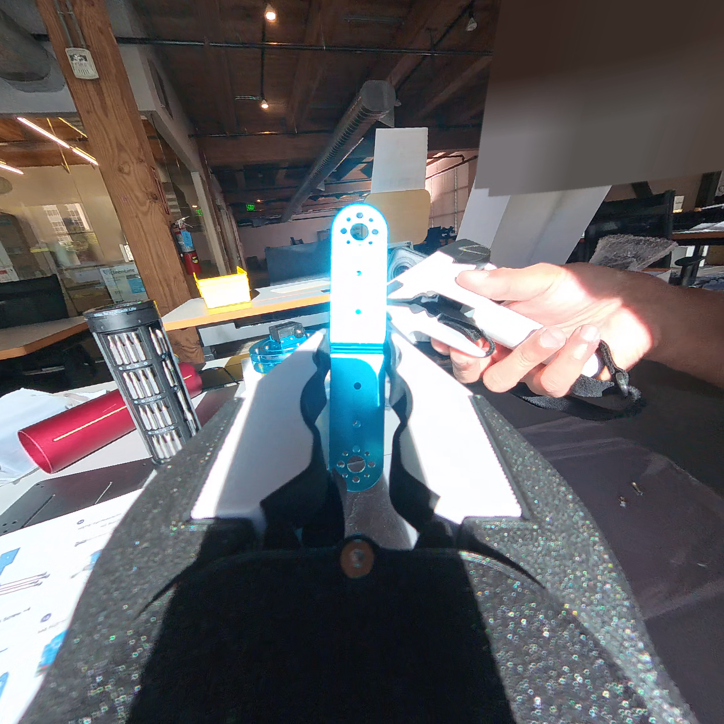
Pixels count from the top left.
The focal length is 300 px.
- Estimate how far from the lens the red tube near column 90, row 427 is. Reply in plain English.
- Maybe 0.371 metres.
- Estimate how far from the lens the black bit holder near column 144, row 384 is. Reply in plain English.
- Maybe 0.296 metres.
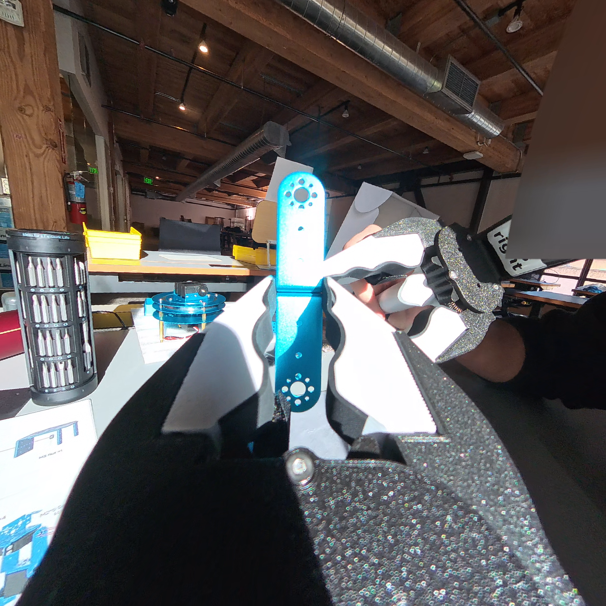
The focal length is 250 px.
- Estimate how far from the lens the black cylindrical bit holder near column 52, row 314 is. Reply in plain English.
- Maybe 0.255 metres.
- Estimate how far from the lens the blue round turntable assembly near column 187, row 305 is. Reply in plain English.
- Maybe 0.421 metres.
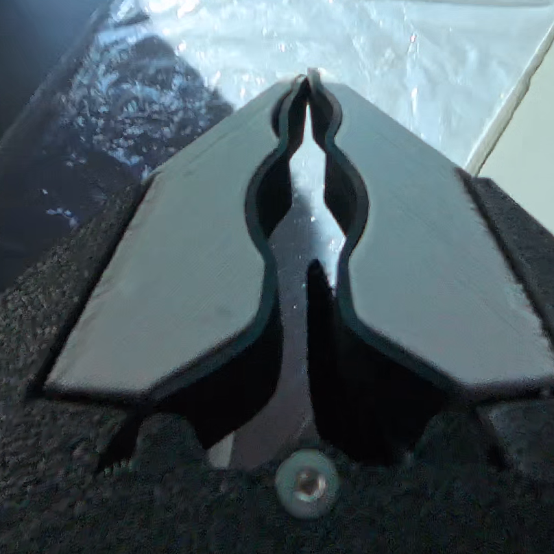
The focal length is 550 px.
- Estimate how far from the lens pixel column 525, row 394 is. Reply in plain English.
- Maybe 0.067 metres.
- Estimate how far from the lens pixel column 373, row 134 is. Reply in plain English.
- Maybe 0.102 metres.
